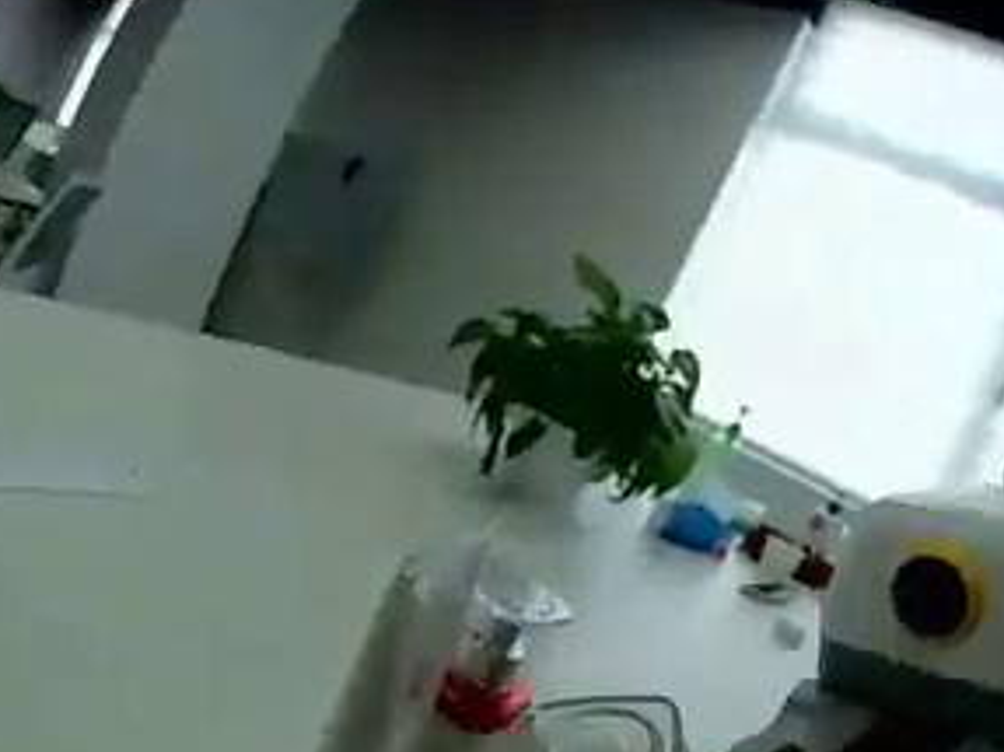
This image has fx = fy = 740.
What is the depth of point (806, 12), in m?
2.574
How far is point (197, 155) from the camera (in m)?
2.508
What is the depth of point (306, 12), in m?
2.562
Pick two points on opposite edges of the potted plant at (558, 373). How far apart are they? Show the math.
Actual size ≈ 36.8 cm
Edges: (469, 369), (699, 380)
Size in the image = sqrt((699 - 469)^2 + (380 - 369)^2) = 230 px
